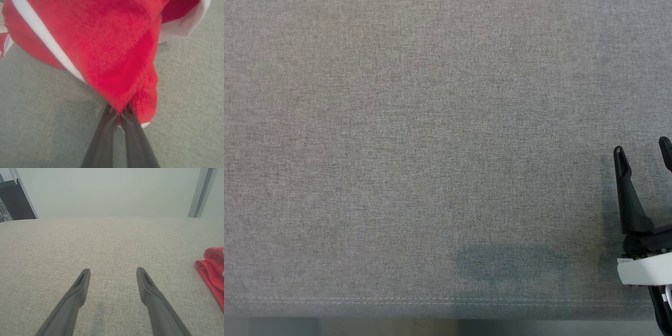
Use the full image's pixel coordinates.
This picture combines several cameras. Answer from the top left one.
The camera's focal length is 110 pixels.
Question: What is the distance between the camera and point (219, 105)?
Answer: It's 11.1 centimetres away.

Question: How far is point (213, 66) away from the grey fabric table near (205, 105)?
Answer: Around 5.1 centimetres, point to point.

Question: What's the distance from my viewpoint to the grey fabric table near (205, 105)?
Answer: About 11.0 centimetres.

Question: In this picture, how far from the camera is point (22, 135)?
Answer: Maybe 9.9 centimetres.

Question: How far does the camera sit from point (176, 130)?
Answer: Around 10.2 centimetres.

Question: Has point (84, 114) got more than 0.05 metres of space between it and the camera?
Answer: yes

